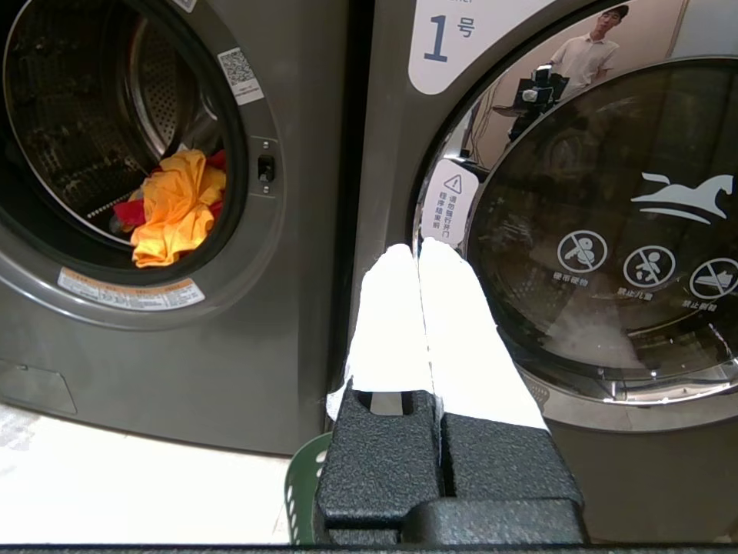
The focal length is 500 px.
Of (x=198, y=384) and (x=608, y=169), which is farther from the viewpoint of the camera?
(x=198, y=384)

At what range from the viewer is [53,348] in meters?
0.912

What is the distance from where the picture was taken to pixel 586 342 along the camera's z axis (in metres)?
0.688

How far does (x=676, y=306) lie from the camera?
0.624m

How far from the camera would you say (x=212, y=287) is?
31.19 inches

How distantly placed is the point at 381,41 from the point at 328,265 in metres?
0.330

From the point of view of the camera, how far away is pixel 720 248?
22.53 inches

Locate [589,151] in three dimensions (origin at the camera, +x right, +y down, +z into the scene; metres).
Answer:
(0.231, -0.133, 0.528)

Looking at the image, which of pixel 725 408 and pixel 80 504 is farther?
pixel 80 504

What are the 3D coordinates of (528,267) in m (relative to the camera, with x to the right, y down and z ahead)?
(0.197, -0.012, 0.627)

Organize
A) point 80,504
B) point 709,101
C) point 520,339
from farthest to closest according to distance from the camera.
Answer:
1. point 80,504
2. point 520,339
3. point 709,101

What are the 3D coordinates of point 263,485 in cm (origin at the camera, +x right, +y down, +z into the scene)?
(-21.3, 41.4, 100.3)

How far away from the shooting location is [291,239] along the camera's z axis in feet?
2.307

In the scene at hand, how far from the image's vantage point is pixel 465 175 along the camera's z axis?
56.6 centimetres

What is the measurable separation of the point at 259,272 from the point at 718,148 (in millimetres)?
584

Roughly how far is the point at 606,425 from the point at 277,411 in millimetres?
551

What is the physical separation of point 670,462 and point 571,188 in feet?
1.751

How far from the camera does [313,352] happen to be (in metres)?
0.843

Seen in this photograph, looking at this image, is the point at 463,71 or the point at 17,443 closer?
the point at 463,71

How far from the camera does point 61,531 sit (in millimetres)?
907

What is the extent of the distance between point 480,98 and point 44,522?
3.373ft

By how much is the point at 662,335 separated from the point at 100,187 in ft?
3.140

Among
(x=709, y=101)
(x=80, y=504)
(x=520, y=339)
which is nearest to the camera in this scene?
(x=709, y=101)
